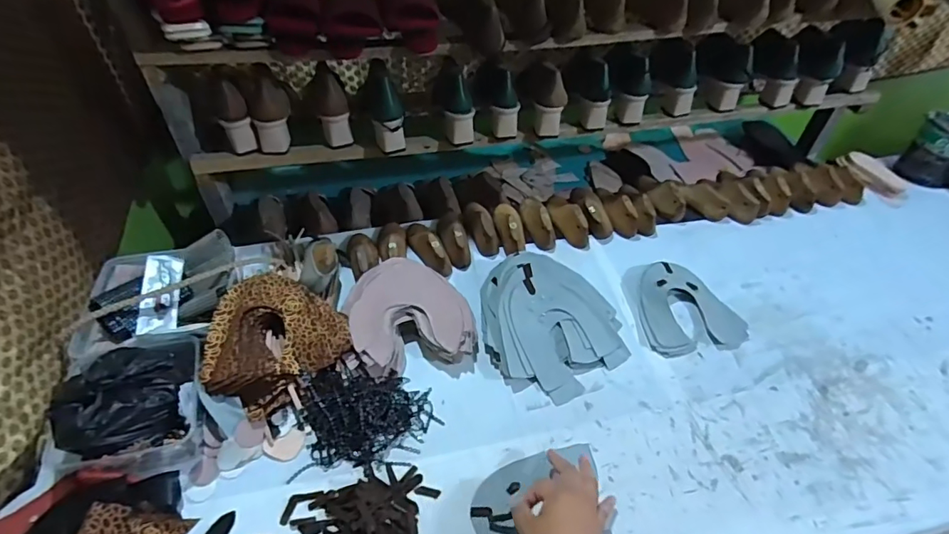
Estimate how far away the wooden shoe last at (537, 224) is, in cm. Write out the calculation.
Edges: (529, 198), (546, 250)
True size ≈ 10.7 cm
Size in the image = √((546 - 529)² + (250 - 198)²) = 55 px
Focal length ≈ 490 px
Distance = focal length × true size / size in the image = 490 × 10.7 / 55 = 95.3 cm
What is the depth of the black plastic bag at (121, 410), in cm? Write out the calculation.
Edges: (49, 419), (185, 420)
True size ≈ 17.0 cm
Size in the image = √((185 - 49)² + (420 - 419)²) = 136 px
Distance = focal length × true size / size in the image = 490 × 17.0 / 136 = 61.2 cm
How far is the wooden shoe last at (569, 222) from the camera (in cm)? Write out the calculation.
Edges: (556, 195), (583, 249)
True size ≈ 11.6 cm
Size in the image = √((583 - 556)² + (249 - 195)²) = 60 px
Distance = focal length × true size / size in the image = 490 × 11.6 / 60 = 94.7 cm
